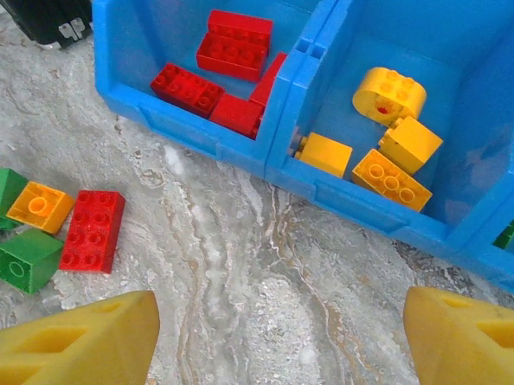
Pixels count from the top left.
I want to touch the blue bin at 150,12. How should I move, in my own frame? -> Left by 10.6cm; up by 7.7cm; forward by 24.1cm.
In which lateral direction, left or right, does the orange-yellow brick at 375,173 sit relative to the gripper? -> Right.
Estimate the camera's range to the orange-yellow brick at 375,173. -> 29.8cm.
Left or right of the claw is the red lego at 89,248? -> Left.
